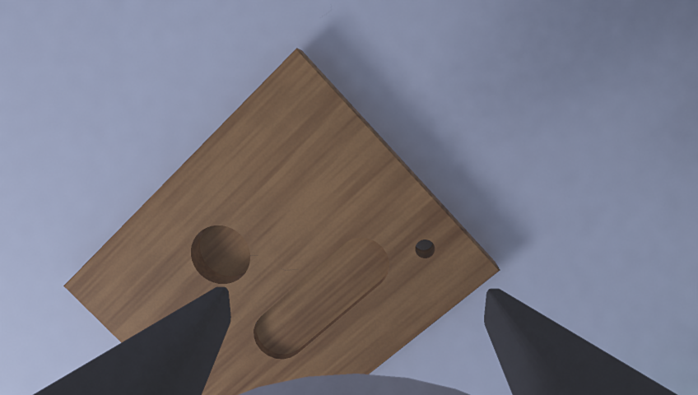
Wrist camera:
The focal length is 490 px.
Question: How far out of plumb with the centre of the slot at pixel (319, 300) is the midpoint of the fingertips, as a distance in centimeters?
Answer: roughly 2.4 cm

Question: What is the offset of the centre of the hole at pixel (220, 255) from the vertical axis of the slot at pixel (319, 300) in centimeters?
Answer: roughly 4.0 cm

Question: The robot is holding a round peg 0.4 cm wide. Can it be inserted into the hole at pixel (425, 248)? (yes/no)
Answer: yes

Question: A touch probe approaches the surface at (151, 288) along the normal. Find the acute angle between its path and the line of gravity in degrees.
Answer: roughly 0°

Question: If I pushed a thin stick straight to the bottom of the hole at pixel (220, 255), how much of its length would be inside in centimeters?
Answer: roughly 0.9 cm

